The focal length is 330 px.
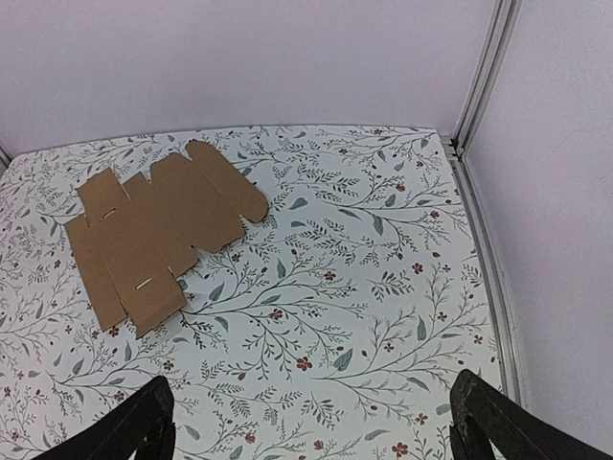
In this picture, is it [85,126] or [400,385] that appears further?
[85,126]

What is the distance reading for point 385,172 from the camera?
21.75 inches

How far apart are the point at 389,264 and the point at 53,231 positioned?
0.619m

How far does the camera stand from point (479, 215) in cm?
51.4

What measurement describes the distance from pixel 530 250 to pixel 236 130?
1.873 feet

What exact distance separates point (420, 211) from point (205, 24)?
469 millimetres

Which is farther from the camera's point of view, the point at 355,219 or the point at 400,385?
the point at 355,219

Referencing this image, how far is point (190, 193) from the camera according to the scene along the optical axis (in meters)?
0.537

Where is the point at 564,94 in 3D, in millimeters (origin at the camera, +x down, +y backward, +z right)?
(-173, -307, 331)

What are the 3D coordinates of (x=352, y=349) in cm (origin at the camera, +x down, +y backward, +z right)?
(15.3, -39.1, 5.7)

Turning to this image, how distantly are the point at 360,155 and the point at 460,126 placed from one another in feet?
0.761

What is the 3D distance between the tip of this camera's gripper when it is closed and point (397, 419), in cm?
32.1

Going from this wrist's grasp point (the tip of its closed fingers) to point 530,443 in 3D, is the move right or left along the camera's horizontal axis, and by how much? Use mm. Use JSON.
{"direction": "right", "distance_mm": 48}

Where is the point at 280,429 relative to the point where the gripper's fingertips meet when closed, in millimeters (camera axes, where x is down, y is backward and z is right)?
(187, -244, -34)

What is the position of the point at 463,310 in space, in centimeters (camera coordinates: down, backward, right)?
(11.5, -41.1, 21.6)

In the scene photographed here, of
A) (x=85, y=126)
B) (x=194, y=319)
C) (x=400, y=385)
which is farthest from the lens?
(x=85, y=126)

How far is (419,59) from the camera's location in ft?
1.625

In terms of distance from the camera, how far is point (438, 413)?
338 mm

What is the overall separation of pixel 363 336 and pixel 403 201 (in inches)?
9.17

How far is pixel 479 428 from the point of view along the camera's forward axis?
77mm

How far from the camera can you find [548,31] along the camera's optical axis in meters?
0.310

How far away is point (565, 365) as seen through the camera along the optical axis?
0.297 meters

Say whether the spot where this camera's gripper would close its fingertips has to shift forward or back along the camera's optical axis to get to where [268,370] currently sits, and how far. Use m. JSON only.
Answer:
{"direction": "forward", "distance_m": 0.285}

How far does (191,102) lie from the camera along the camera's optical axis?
0.581 metres

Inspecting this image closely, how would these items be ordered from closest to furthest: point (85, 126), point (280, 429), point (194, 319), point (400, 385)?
point (280, 429) → point (400, 385) → point (194, 319) → point (85, 126)

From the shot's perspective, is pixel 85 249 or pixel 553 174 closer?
pixel 553 174

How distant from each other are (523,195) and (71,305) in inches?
28.97
